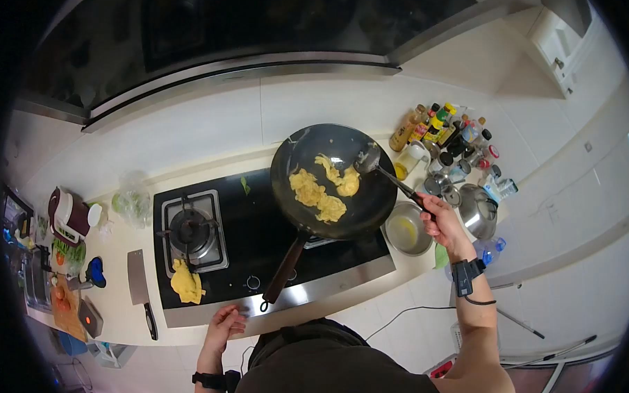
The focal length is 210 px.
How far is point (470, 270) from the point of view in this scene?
313 mm

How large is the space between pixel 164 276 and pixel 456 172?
1199 mm

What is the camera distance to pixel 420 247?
0.659m

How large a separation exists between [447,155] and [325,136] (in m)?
0.517

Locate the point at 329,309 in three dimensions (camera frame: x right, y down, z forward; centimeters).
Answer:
(3.9, 32.0, 54.4)

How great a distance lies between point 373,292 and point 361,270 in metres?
0.259

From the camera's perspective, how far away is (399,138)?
0.818 metres

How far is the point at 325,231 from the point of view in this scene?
0.599 m

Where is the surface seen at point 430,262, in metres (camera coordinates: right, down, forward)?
(0.416, 0.239, 0.666)

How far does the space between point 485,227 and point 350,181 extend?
713 millimetres

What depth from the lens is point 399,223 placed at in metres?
0.709

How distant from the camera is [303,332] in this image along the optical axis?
1.326 ft

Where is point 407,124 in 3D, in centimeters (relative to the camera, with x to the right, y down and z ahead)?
(36.3, -28.5, 75.0)

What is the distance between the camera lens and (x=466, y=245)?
0.347 m

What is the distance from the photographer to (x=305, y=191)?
622 millimetres

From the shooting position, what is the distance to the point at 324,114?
0.742m

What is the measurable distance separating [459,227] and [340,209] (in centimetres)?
34.0
